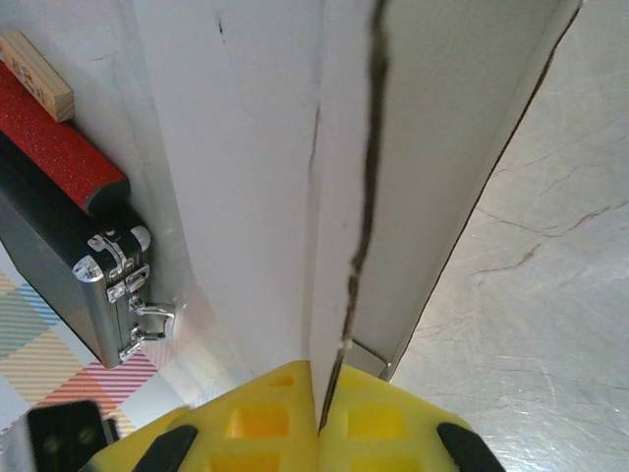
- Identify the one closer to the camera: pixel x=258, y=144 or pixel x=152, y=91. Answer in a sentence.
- That would be pixel x=258, y=144.
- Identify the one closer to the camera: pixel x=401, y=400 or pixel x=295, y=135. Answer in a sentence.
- That would be pixel x=401, y=400.
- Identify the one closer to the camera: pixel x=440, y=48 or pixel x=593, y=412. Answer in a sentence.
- That would be pixel x=440, y=48.
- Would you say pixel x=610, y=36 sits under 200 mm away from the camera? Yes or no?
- yes
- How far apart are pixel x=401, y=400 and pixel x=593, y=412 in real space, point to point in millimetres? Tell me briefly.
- Somewhere around 128 mm.
